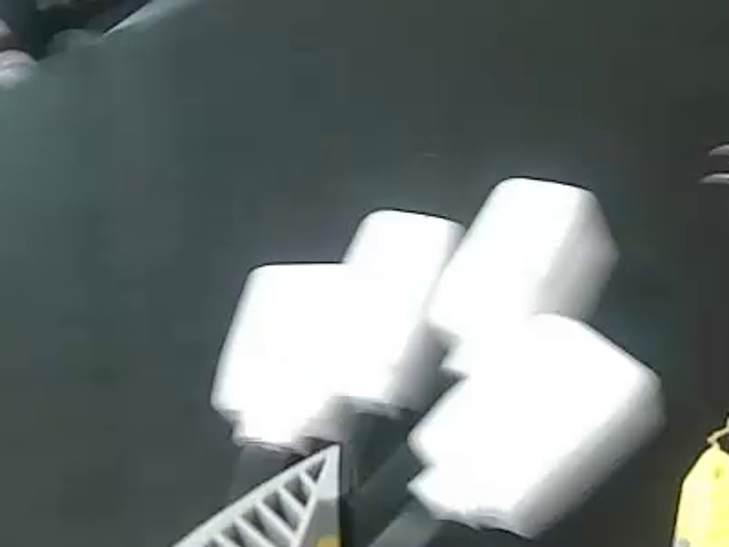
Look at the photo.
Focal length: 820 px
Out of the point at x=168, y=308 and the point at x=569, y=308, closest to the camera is the point at x=569, y=308.
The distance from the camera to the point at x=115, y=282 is 12.4 in.
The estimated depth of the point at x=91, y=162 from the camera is 14.8 in.
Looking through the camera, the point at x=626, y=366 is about 7.7 in away.
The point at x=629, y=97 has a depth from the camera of 11.8 in.
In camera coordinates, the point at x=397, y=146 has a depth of 12.6 in.
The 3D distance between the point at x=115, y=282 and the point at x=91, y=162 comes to 3.3 in.
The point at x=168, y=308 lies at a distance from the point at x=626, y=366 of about 6.6 in.
